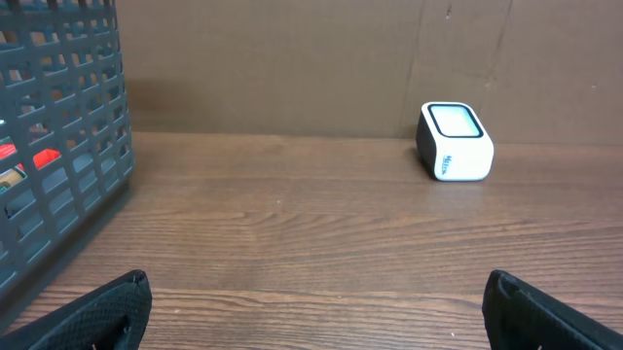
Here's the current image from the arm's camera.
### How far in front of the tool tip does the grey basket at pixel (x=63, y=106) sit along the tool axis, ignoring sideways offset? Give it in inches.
7.9

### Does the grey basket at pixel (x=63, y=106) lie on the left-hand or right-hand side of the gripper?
left

